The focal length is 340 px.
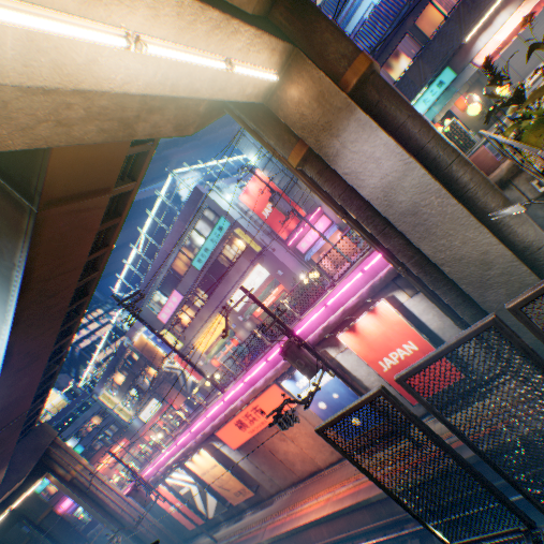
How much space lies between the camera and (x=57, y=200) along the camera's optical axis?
8.36 meters

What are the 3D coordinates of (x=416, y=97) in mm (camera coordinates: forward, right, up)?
(18858, 8017, 9490)

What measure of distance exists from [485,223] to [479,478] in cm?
719

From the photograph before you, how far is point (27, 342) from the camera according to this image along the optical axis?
12196 millimetres

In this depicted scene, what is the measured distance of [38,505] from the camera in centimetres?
3437

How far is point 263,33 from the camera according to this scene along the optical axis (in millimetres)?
7191

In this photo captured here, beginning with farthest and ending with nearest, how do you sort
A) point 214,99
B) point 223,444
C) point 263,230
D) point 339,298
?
point 263,230 > point 223,444 > point 339,298 > point 214,99

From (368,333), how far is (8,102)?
11994mm

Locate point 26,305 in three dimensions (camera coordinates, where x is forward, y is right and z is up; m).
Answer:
(10.47, -7.02, -1.01)

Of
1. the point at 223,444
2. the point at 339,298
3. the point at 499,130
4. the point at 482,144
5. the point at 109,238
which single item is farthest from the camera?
the point at 223,444

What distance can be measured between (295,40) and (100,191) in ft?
20.6

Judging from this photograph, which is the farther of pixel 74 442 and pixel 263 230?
pixel 74 442

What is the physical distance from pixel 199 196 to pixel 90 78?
23477mm

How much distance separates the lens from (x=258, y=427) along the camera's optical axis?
62.2ft

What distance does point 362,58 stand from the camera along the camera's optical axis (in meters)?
8.62

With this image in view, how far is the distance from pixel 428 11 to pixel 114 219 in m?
19.1

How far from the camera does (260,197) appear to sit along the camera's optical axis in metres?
27.5

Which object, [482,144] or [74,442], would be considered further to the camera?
[74,442]

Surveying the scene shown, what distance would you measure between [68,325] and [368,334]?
14620 millimetres

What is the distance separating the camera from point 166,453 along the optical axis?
24376 mm

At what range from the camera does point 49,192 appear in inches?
315

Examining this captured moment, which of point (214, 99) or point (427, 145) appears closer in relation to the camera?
point (214, 99)

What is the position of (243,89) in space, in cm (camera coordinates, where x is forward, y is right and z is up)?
(815, -60, 409)
